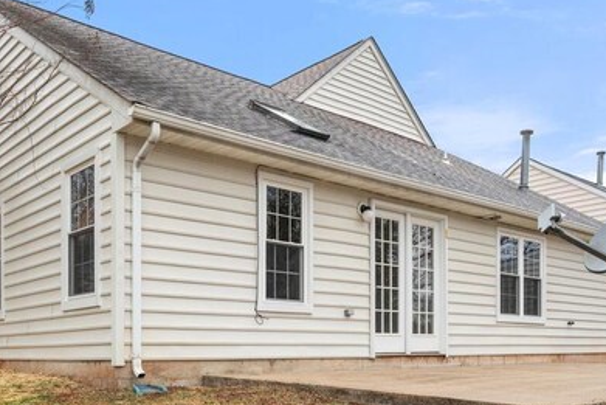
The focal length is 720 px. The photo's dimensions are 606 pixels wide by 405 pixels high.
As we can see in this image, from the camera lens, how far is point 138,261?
6738 mm

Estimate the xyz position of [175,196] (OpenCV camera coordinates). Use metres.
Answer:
(-1.28, -0.06, 7.23)

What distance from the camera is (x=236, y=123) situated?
317 inches

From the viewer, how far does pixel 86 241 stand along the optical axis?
739 centimetres

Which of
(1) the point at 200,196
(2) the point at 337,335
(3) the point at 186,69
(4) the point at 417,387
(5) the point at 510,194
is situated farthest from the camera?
(5) the point at 510,194

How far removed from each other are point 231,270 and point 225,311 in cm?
43

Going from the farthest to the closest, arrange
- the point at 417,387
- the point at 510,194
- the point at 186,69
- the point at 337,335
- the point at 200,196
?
the point at 510,194
the point at 186,69
the point at 337,335
the point at 200,196
the point at 417,387

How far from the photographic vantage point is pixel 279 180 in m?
8.31

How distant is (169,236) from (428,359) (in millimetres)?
4939

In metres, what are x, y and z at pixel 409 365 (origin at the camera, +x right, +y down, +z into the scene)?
(1.43, 2.20, 10.07)

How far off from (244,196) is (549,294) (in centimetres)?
750

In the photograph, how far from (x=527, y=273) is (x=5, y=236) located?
847cm

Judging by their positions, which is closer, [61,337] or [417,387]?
[417,387]

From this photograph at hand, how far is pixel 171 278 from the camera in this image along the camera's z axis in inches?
279

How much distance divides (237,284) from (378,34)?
9280mm

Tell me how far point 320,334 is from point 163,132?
3.30 meters

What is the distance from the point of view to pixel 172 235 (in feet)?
23.5

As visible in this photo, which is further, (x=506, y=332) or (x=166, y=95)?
(x=506, y=332)

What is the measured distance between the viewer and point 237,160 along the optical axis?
7843 mm

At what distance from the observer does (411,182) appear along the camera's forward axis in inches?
375

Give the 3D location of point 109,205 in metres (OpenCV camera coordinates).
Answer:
(-1.88, 0.03, 6.90)

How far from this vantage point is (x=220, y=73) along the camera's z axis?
12291 mm
